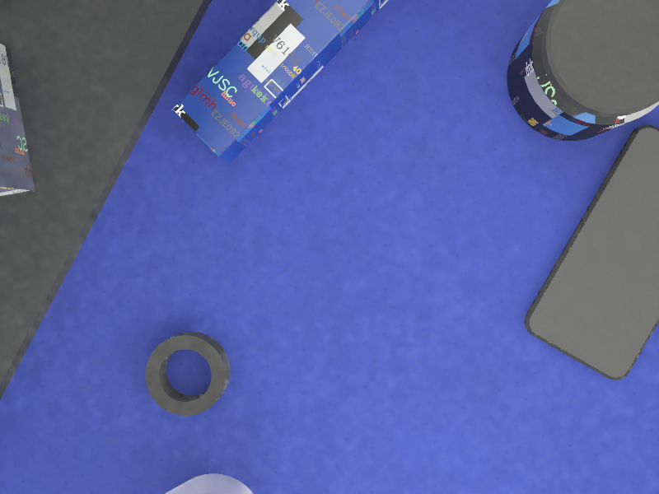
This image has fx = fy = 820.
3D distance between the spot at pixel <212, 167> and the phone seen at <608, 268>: 25cm
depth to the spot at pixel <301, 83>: 50cm
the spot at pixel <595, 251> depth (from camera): 50cm
